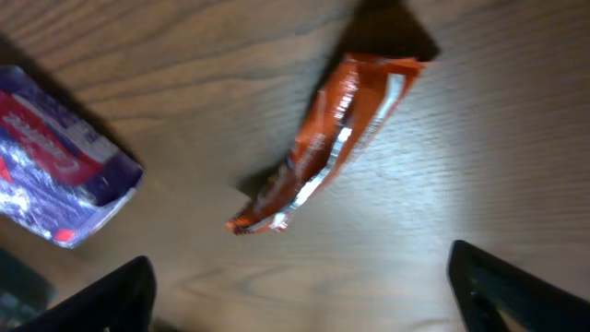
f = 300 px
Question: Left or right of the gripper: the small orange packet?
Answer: Right

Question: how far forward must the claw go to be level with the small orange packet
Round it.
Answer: 7 centimeters

